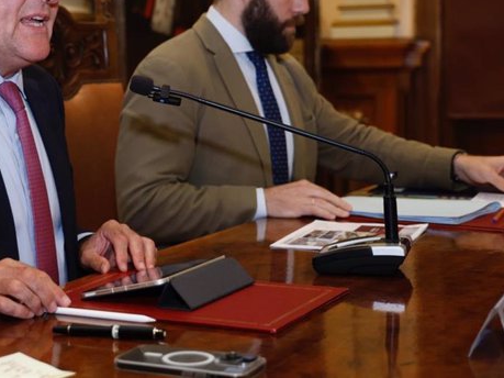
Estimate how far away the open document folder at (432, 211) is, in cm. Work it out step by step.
Edge pixels: (350, 205), (501, 207)
Actual size across the view: about 37.7 cm
Apparent size = sqrt((501 - 350)^2 + (207 - 205)^2) = 151 px
Focal length: about 990 px
Distance from the camera = focal length * actual size / apparent size = 990 * 37.7 / 151 = 247.2 cm
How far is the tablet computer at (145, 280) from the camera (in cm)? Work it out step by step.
Edge pixels: (82, 295), (224, 257)
Actual size across the view: about 24.4 cm
Apparent size = sqrt((224 - 82)^2 + (295 - 257)^2) = 147 px
Distance from the camera = focal length * actual size / apparent size = 990 * 24.4 / 147 = 164.3 cm
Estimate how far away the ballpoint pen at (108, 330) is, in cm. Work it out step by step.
Edge pixels: (52, 330), (165, 333)
Actual size across the view: about 15.7 cm
Apparent size = sqrt((165 - 52)^2 + (333 - 330)^2) = 113 px
Distance from the camera = focal length * actual size / apparent size = 990 * 15.7 / 113 = 137.5 cm
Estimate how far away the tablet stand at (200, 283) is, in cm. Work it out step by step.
Edge pixels: (159, 304), (243, 267)
Actual size across the view: about 14.6 cm
Apparent size = sqrt((243 - 159)^2 + (304 - 267)^2) = 92 px
Distance from the camera = focal length * actual size / apparent size = 990 * 14.6 / 92 = 157.1 cm
